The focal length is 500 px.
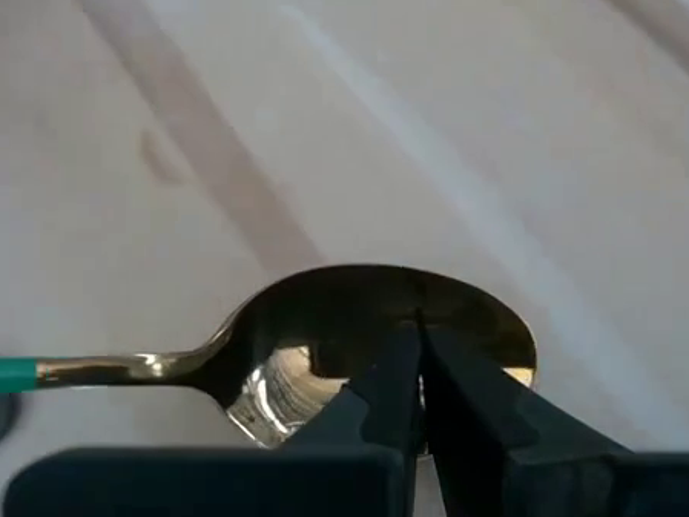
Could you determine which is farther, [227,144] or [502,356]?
[227,144]

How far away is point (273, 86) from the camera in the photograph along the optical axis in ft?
0.41

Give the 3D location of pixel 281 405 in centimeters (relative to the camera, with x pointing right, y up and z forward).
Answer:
(-1.2, -3.0, 10.1)

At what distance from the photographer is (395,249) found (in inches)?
4.42

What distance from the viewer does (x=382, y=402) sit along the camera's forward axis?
0.07 metres

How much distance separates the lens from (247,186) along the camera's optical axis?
119mm

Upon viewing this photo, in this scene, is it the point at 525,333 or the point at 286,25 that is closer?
the point at 525,333

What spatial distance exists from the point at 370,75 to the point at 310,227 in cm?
4.1

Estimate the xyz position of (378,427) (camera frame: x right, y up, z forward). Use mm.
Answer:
(4, -21, 63)

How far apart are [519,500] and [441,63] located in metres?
0.10

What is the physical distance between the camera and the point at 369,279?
0.10 metres

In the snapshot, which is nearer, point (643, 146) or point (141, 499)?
point (141, 499)

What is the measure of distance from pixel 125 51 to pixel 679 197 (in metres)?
0.14

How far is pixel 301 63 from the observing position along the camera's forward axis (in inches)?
4.93

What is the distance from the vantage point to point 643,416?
0.327 feet

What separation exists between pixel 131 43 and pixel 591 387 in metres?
0.14

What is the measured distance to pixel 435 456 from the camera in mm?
91

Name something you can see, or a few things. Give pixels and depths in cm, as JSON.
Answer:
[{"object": "green-handled spoon", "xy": [346, 349], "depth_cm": 10.1}]
